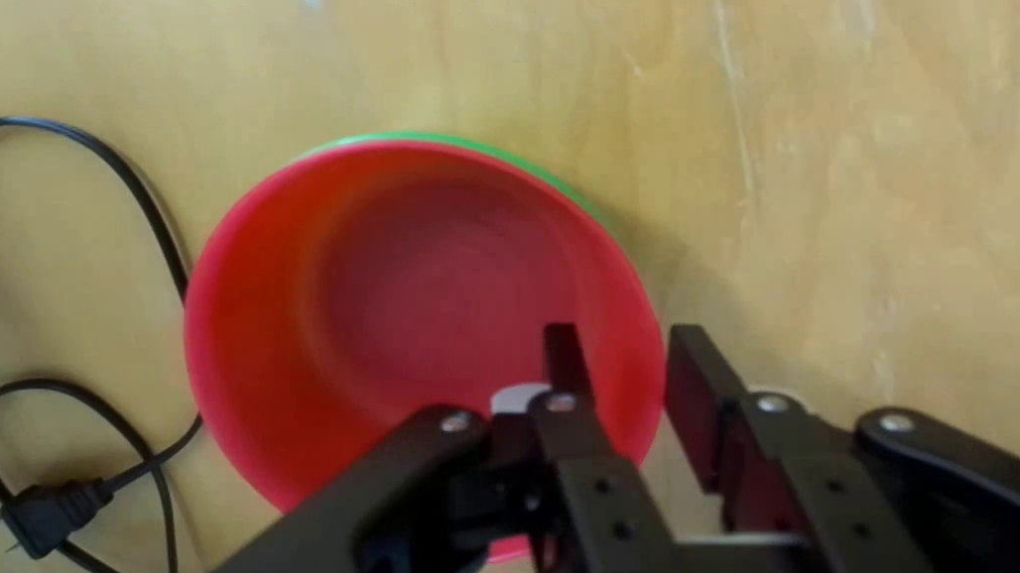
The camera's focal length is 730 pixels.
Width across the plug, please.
2.2 centimeters.
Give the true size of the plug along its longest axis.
3.3 centimeters.
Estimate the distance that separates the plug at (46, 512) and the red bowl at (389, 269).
16.3 centimeters.
